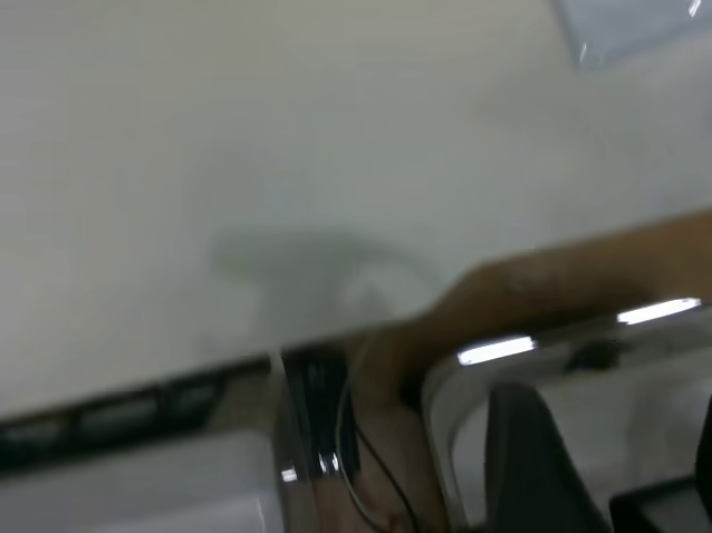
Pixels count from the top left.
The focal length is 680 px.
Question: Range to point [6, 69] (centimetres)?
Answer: 45.7

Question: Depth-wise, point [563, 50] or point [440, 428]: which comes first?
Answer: point [563, 50]

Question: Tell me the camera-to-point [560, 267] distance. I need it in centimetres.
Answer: 135.6

